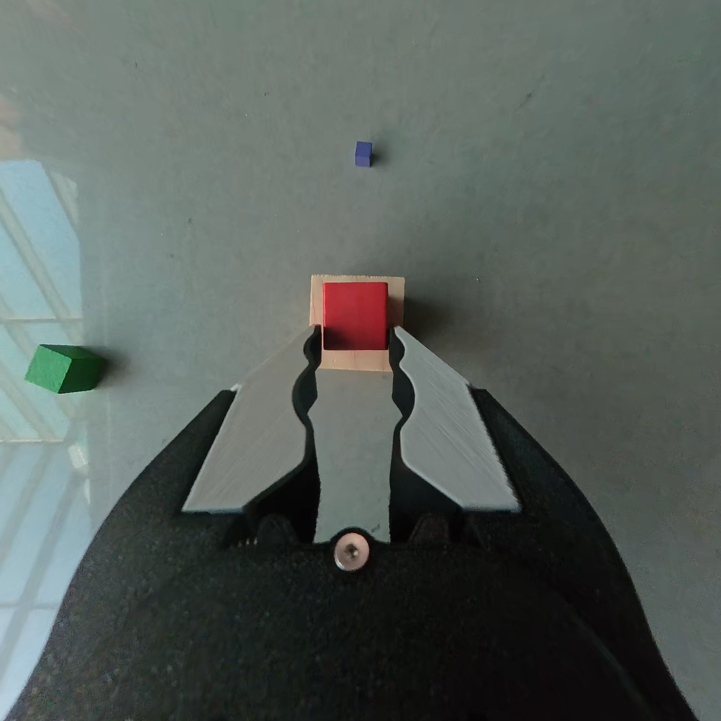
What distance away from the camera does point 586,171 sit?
20.4 centimetres

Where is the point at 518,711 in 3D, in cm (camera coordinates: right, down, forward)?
(1.9, 4.3, 3.7)

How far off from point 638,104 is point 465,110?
113mm

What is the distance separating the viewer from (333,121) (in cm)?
20.9

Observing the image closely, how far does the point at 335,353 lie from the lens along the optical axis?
16.2 cm

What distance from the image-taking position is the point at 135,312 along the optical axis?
217 mm

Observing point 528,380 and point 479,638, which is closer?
point 479,638

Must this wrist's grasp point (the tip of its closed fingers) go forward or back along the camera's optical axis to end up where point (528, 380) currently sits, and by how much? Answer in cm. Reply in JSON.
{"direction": "forward", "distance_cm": 5.8}

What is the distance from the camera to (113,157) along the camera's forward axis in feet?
0.70

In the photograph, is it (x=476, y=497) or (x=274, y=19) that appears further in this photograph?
(x=274, y=19)

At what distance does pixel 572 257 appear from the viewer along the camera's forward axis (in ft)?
0.68

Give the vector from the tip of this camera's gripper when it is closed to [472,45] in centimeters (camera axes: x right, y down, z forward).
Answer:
(7.6, -19.8, 5.1)

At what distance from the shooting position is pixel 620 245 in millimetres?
205

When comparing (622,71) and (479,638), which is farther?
(622,71)

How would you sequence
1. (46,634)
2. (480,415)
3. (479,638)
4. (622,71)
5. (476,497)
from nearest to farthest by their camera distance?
(479,638) → (476,497) → (480,415) → (622,71) → (46,634)

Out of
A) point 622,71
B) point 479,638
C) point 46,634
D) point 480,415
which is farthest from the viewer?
point 46,634

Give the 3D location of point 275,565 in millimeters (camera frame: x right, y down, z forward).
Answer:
(-14, 34, 50)

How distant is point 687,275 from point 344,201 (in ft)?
0.78

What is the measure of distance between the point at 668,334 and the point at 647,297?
1.13 inches

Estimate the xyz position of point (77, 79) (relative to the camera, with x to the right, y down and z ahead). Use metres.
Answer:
(-0.199, -0.198, 0.213)

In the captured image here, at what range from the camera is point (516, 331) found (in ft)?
0.69

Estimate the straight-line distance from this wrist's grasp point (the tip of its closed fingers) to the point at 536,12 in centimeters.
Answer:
25.2

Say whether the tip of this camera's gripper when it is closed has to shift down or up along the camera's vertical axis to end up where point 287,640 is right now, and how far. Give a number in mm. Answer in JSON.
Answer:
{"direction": "down", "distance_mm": 54}

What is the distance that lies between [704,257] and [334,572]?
0.30 metres

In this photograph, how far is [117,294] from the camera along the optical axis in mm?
217

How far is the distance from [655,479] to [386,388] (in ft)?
0.64

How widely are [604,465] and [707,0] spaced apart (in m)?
0.31
